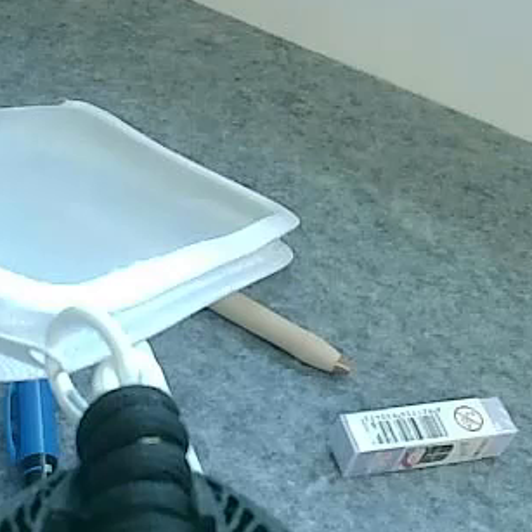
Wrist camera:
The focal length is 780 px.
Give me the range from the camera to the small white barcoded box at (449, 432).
Depth: 25.5 cm.
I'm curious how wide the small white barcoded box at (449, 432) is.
I'd put it at 2.1 cm.
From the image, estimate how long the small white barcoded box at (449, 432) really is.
I'd put the small white barcoded box at (449, 432) at 6.1 cm.
